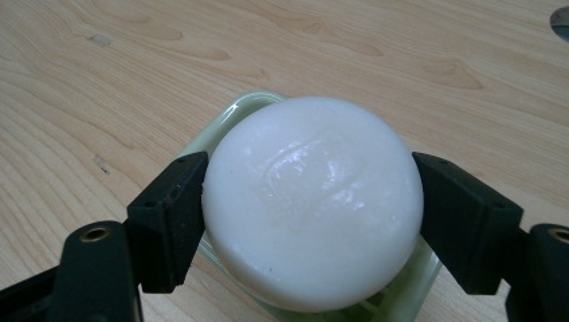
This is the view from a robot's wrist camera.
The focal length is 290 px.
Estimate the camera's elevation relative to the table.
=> Around 0.152 meters
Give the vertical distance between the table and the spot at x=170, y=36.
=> Around 0.000 meters
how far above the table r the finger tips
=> Around 0.049 meters
